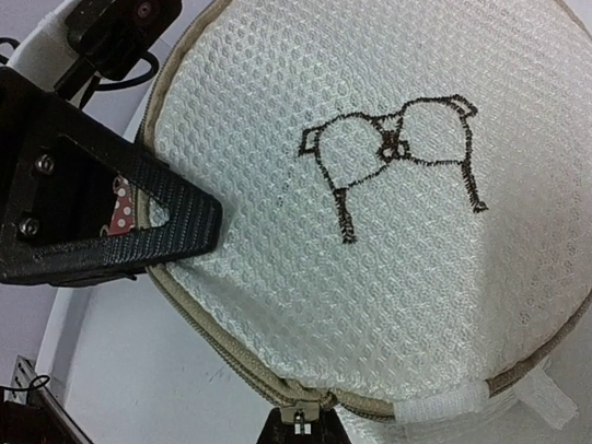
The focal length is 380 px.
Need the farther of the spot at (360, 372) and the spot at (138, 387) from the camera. The spot at (138, 387).
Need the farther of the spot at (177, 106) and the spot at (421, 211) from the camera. The spot at (177, 106).
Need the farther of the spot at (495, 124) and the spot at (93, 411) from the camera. The spot at (93, 411).
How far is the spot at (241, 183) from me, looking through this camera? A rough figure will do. 0.11 m.
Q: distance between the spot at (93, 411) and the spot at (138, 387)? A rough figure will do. 0.11 m.
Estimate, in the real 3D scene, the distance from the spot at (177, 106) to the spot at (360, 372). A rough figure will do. 0.10 m.
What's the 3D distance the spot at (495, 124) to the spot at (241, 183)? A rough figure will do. 0.07 m.
